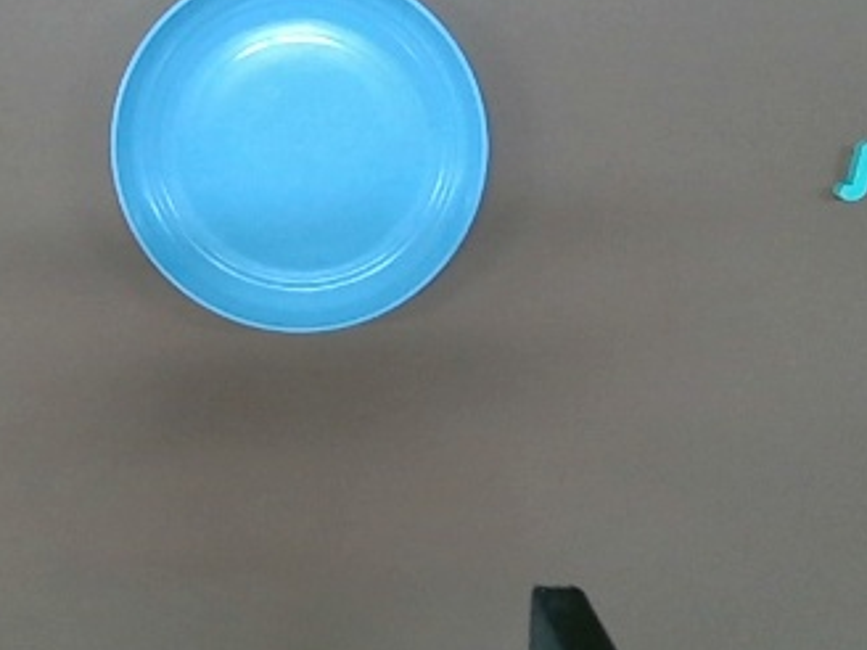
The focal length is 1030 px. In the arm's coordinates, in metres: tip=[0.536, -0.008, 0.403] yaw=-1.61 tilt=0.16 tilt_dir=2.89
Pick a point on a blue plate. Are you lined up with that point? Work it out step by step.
Blue plate: at (297, 120)
Spot straight below the gripper: (301, 160)
Error right in the picture ≈ -0.002 m
Error up in the picture ≈ 0.022 m
Picture right, in the arm's axes = (cos(yaw), sin(yaw)) = (cos(-1.61), sin(-1.61)) = (-0.039, -0.999)
Picture up, in the arm's axes = (-sin(yaw), cos(yaw)) = (0.999, -0.039)
Move = error right × picture right + error up × picture up = -0.002 × (-0.039, -0.999) + 0.022 × (0.999, -0.039) = (0.022, 0.001) m
Target = tip + move = (0.536, -0.008) + (0.022, 0.001) = (0.558, -0.007) m
Length of the move = √(0.022² + 0.001²) = 0.022 m
Lined up (within 0.02 m)? 0.022 ≥ 0.02, so no
